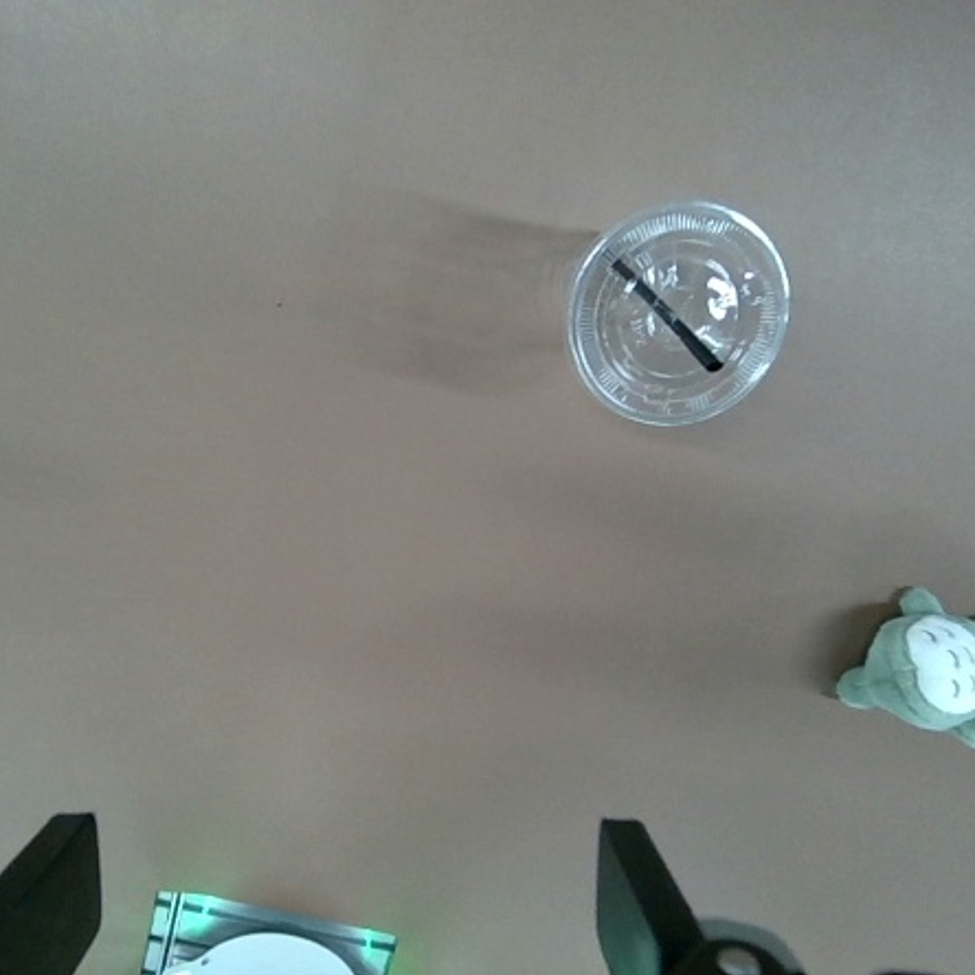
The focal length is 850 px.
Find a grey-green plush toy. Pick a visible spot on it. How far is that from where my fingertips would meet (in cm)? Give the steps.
Where the fingertips would meet: at (357, 839), depth ≈ 16.4 cm
Grey-green plush toy: at (938, 670), depth ≈ 53.1 cm
Ahead = object depth - fingertip depth = 53.1 - 16.4 = 36.7 cm
Right of the fingertips ≈ 34.1 cm
Down from the fingertips ≈ 2.9 cm
Straight-line distance = √(ahead² + right² + down²) = √(36.7² + 34.1² + 2.9²) = 50.2 cm
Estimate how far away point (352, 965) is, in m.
0.70
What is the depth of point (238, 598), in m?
0.58
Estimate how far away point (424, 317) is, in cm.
51.3
